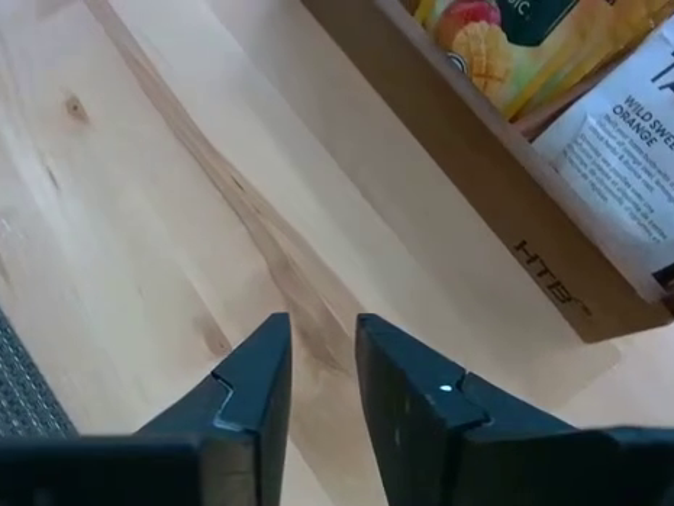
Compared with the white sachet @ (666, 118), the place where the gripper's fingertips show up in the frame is lower.
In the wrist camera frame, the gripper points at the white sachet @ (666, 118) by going up.
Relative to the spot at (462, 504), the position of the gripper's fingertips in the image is higher.
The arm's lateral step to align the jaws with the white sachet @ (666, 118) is 4.4 inches right.
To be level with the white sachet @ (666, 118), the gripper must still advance 2.4 inches.
